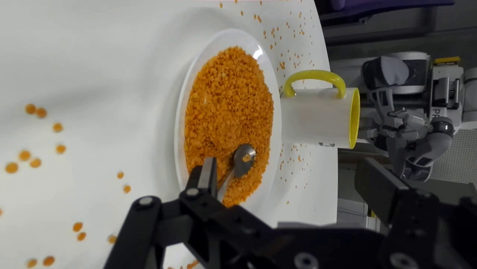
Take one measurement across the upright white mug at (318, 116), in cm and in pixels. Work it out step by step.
Physical size ≈ 9.8 cm
Edges: (316, 144), (324, 70)
Apparent size = √((324 - 316)² + (144 - 70)²) = 74 px
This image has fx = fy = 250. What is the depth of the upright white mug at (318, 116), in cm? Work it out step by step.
Depth = focal length · physical size / apparent size = 250 · 9.8 / 74 = 33.1 cm
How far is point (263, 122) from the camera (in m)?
0.273
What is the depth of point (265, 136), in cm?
28.1
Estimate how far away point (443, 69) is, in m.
1.543
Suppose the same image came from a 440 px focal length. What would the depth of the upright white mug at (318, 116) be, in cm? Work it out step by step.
Depth = focal length · physical size / apparent size = 440 · 9.8 / 74 = 58.3 cm
